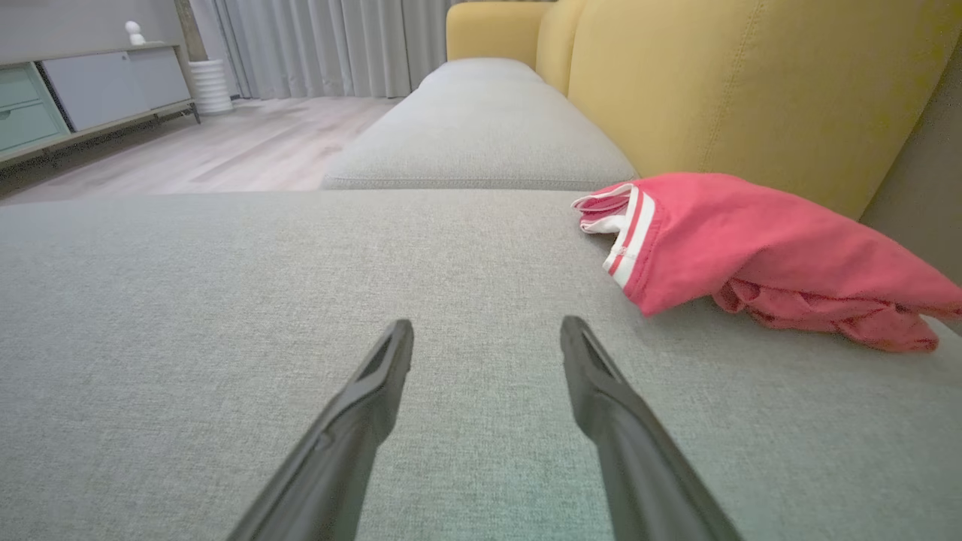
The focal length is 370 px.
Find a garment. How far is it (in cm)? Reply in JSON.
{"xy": [726, 239], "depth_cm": 20.4}
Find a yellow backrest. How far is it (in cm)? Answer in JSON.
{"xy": [769, 91], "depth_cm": 45.3}
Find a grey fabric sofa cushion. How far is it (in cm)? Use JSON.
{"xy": [485, 130], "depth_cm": 68.1}
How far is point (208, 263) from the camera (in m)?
0.27
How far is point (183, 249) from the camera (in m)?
0.29
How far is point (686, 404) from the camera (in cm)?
18.2
